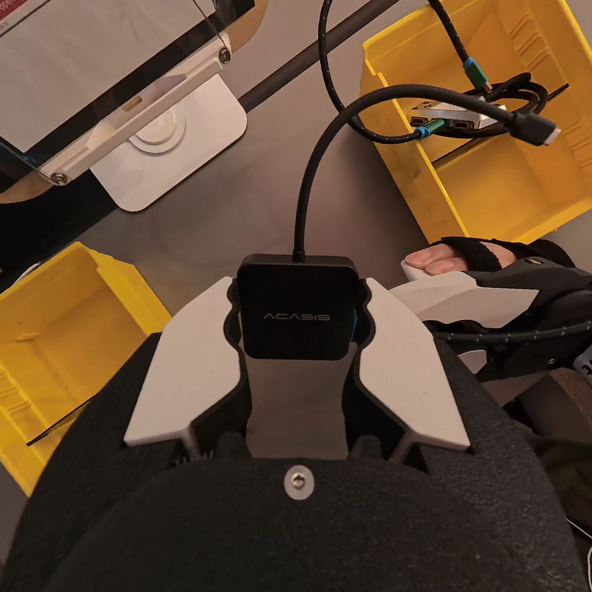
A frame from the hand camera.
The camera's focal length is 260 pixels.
Operator: Who's closer to the camera, the spot at pixel (x=212, y=137) or the spot at pixel (x=473, y=298)?
Robot: The spot at pixel (x=473, y=298).
Operator: Which is nearest the camera out of the spot at pixel (x=245, y=75) and the spot at pixel (x=50, y=182)?
Robot: The spot at pixel (x=50, y=182).
Operator: What's the length of the vector from the spot at pixel (x=76, y=60) to the spot at pixel (x=212, y=137)?
Robot: About 0.185 meters.
Operator: How far off is the spot at pixel (x=224, y=290) from whoever took this picture?
Robot: About 0.113 meters.
Operator: Estimate the distance between the camera and the spot at pixel (x=76, y=60).
Robot: About 0.209 meters.
Operator: What distance is the spot at pixel (x=491, y=361) from the camera at?
Robot: About 0.175 meters.
Operator: What distance is there between the spot at pixel (x=473, y=298) and the spot at pixel (x=491, y=361)?
Robot: About 0.069 meters.
Operator: how far the spot at pixel (x=50, y=182) from the spot at pixel (x=224, y=290)
Robot: About 0.258 meters.
